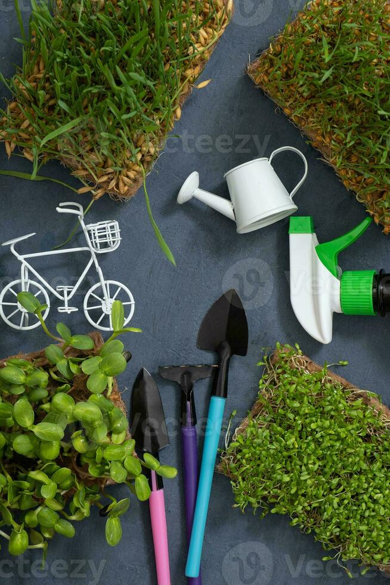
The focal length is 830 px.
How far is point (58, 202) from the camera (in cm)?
59.4
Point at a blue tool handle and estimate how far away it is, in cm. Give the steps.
Pixel: (205, 485)
Edges: (192, 576), (217, 397)
Span in pixels = √((217 - 192)² + (576 - 397)²) = 181 px
Real span ≈ 12.7 cm
Distance from the camera = focal length · real span / span in pixels = 830 · 12.7 / 181 = 58.2 cm
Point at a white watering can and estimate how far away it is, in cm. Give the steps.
Pixel: (248, 194)
Edges: (177, 200), (301, 185)
Span in pixels = √((301 - 177)² + (200 - 185)²) = 125 px
Real span ≈ 8.6 cm
Distance from the camera = focal length · real span / span in pixels = 830 · 8.6 / 125 = 57.1 cm
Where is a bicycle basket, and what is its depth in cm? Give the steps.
Pixel: (104, 236)
Edges: (87, 233), (120, 237)
Span in pixels = √((120 - 87)² + (237 - 233)²) = 33 px
Real span ≈ 2.4 cm
Distance from the camera = focal length · real span / span in pixels = 830 · 2.4 / 33 = 60.4 cm
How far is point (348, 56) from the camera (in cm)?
54.6
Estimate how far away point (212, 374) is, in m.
0.596
